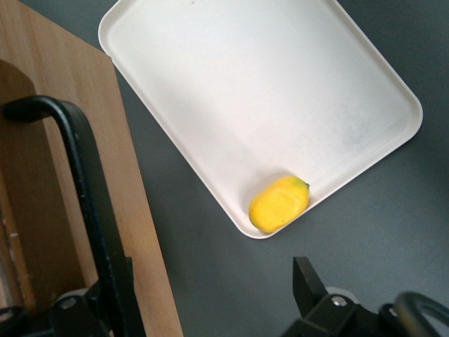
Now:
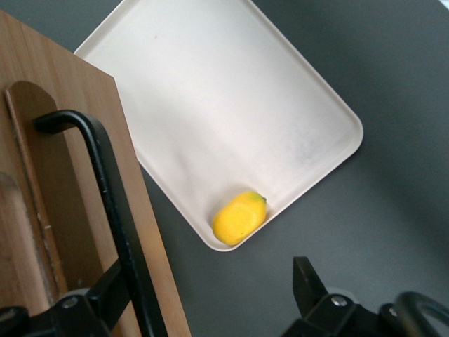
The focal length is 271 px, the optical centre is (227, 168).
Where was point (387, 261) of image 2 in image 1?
[437, 258]
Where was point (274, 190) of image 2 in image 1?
[316, 176]
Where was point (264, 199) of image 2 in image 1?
[307, 184]
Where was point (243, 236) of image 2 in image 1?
[284, 223]
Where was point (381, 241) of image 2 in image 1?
[431, 236]
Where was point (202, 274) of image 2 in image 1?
[232, 261]
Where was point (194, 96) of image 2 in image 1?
[233, 70]
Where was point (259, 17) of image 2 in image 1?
out of view
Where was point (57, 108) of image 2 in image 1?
moved
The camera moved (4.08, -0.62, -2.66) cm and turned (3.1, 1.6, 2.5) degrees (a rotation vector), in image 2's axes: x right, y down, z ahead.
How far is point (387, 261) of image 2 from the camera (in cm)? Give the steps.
Same point in image 1: (437, 258)
Lens distortion: small
With the camera's turn undone = (437, 258) rotated by (-3.1, -1.6, -2.5) degrees = (433, 263)
Parallax in x = 433 - 387 = 46 px
Pixels from centre = 433 - 227 = 206 px
Depth = (focal length * move right - pixels from centre * move ahead) / parallax = (271 * 4.08 - 206 * (-2.66)) / 46 = (1105.68 - (-547.96)) / 46 = 1653.64 / 46 = 35.9 cm
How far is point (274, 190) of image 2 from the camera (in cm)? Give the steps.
Same point in image 1: (316, 176)
Lens distortion: small
With the camera's turn undone = (316, 176) rotated by (-3.1, -1.6, -2.5) degrees = (308, 187)
Parallax in x = 308 - 274 = 34 px
Pixels from centre = 308 - 227 = 81 px
Depth = (focal length * move right - pixels from centre * move ahead) / parallax = (271 * 4.08 - 81 * (-2.66)) / 34 = (1105.68 - (-215.46)) / 34 = 1321.14 / 34 = 38.9 cm
